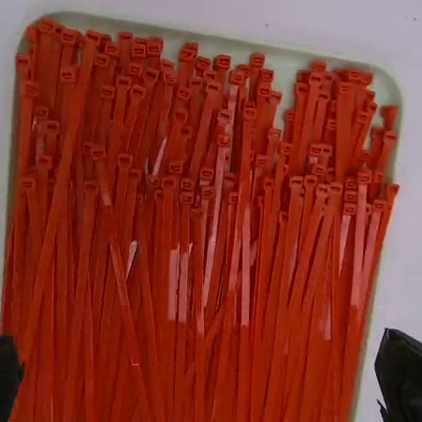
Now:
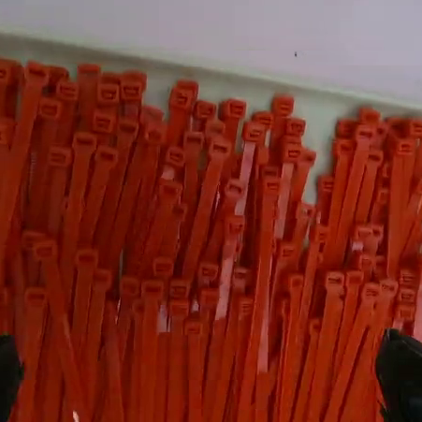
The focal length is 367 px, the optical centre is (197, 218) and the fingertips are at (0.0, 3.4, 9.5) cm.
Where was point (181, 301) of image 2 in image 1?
[188, 192]
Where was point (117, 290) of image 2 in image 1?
[144, 184]
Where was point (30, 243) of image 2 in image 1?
[87, 150]
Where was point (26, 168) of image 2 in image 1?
[86, 100]
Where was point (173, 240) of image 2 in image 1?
[182, 150]
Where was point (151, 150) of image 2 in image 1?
[167, 89]
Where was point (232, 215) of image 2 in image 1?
[223, 134]
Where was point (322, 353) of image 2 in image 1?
[289, 237]
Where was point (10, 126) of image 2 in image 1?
[76, 70]
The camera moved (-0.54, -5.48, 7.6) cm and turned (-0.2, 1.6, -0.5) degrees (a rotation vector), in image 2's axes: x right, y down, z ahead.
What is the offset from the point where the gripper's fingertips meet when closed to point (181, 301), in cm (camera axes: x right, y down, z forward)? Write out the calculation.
In image 1: (188, 192)
Lens distortion: small
Without the rotation = (188, 192) rotated by (0.2, -1.6, 0.5) degrees = (178, 191)
Parallax in y = 191 − 301 = -110 px
Pixels from centre = 191 − 218 = -27 px
Depth = (focal length × move down − pixels from centre × move ahead) ÷ parallax = (367 × (-5.48) − (-27) × 7.6) ÷ (-110) = (-2011.16 − (-205.2)) ÷ (-110) = -1805.96 ÷ (-110) = 16.4 cm
Right of the camera = (x − centre x) × depth ÷ focal length = (181 − 197) × 16.4 ÷ 367 = -0.7 cm
Down from the camera = (y − centre y) × depth ÷ focal length = (301 − 218) × 16.4 ÷ 367 = 3.7 cm
From the fingertips = (right, down, depth) − fingertips = (-0.7, 3.7, 16.4) − (0.0, 3.4, 9.5) = (-0.7, 0.3, 6.9) cm
Would closing now pinch that exact spot? no
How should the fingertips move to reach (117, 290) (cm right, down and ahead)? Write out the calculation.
In image 1: (144, 184)
Lens distortion: small
Without the rotation = (144, 184) rotated by (0.2, -1.6, 0.5) degrees = (134, 182)
Parallax in y = 182 − 290 = -108 px
Pixels from centre = 182 − 218 = -36 px
Depth = (focal length × move down − pixels from centre × move ahead) ÷ parallax = (367 × (-5.48) − (-36) × 7.6) ÷ (-108) = (-2011.16 − (-273.6)) ÷ (-108) = -1737.56 ÷ (-108) = 16.1 cm
Right of the camera = (x − centre x) × depth ÷ focal length = (117 − 197) × 16.1 ÷ 367 = -3.5 cm
Down from the camera = (y − centre y) × depth ÷ focal length = (290 − 218) × 16.1 ÷ 367 = 3.2 cm
From the fingertips = (right, down, depth) − fingertips = (-3.5, 3.2, 16.1) − (0.0, 3.4, 9.5) = (-3.5, -0.2, 6.6) cm
Would closing now pinch that exact spot? no
